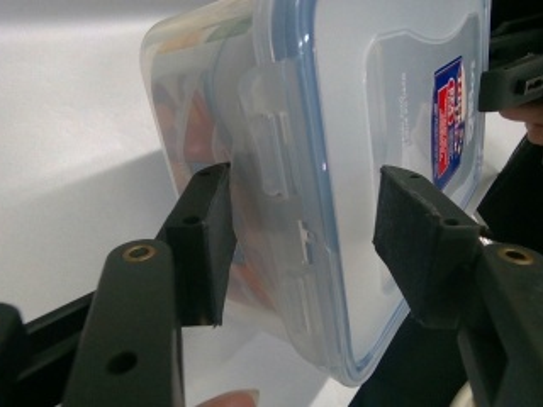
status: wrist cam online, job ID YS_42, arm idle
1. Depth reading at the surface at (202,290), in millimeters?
Approx. 84mm.
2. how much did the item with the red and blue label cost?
Can't tell its price from the photo.
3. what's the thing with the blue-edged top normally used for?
storing food
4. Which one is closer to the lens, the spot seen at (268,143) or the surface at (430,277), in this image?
The surface at (430,277).
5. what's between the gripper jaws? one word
container
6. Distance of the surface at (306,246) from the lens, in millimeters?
Approx. 117mm.
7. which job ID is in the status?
The job ID is YS_42.
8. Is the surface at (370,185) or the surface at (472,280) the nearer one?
The surface at (472,280).
